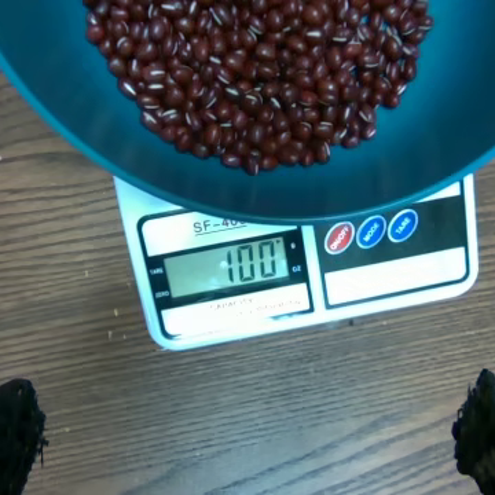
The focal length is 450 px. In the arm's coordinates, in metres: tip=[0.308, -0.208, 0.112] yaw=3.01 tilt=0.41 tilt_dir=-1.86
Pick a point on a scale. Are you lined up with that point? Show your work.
Scale: at (238, 281)
Where the gripper would land: (240, 313)
Offset right in the picture ≈ -0.001 m
Offset up in the picture ≈ 0.014 m
Picture right, in the arm's axes = (cos(yaw), sin(yaw)) = (cos(3.01), sin(3.01)) = (-0.991, 0.131)
Picture up, in the arm's axes = (-sin(yaw), cos(yaw)) = (-0.131, -0.991)
Move = offset right * picture right + offset up * picture up = -0.001 * (-0.991, 0.131) + 0.014 * (-0.131, -0.991) = (-0.001, -0.014) m
Goal = tip + move = (0.308, -0.208) + (-0.001, -0.014) = (0.307, -0.222) m
Length of the move = sqrt((-0.001)^2 + (-0.014)^2) = 0.014 m
Lined up (within 0.02 m)? 0.014 < 0.02, so yes
